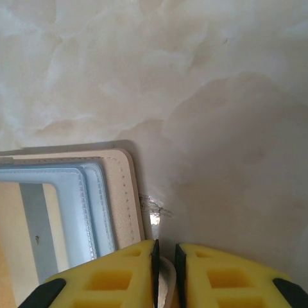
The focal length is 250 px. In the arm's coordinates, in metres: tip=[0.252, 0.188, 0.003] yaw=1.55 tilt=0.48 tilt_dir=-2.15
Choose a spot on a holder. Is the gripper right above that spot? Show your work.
Holder: pixel (121, 192)
Spot straight below the gripper: (170, 252)
Gap right in the picture ≈ -0.017 m
Gap up in the picture ≈ 0.023 m
Picture right, in the arm's axes = (cos(yaw), sin(yaw)) = (cos(1.55), sin(1.55)) = (0.021, 1.000)
Picture up, in the arm's axes = (-sin(yaw), cos(yaw)) = (-1.000, 0.021)
Move = gap right × picture right + gap up × picture up = -0.017 × (0.021, 1.000) + 0.023 × (-1.000, 0.021) = (-0.023, -0.017) m
New position = tip + move = (0.252, 0.188) + (-0.023, -0.017) = (0.229, 0.171) m
Distance to move = √((-0.023)² + (-0.017)²) = 0.029 m
Lined up (within 0.02 m)? 0.029 ≥ 0.02, so no
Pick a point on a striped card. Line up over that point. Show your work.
Striped card: pixel (21, 238)
Spot straight below the gripper: (170, 252)
Gap right in the picture ≈ -0.070 m
Gap up in the picture ≈ -0.005 m (measured in the arm's xy plane; from this camera angle, the point appears above the landing spot)
Picture right, in the arm's axes = (cos(yaw), sin(yaw)) = (cos(1.55), sin(1.55)) = (0.021, 1.000)
Picture up, in the arm's axes = (-sin(yaw), cos(yaw)) = (-1.000, 0.021)
Move = gap right × picture right + gap up × picture up = -0.070 × (0.021, 1.000) + (-0.005) × (-1.000, 0.021) = (0.004, -0.070) m
New position = tip + move = (0.252, 0.188) + (0.004, -0.070) = (0.256, 0.118) m
Distance to move = √(0.004² + (-0.070)²) = 0.070 m
Lined up before moving (within 0.02 m)? 0.070 ≥ 0.02, so no
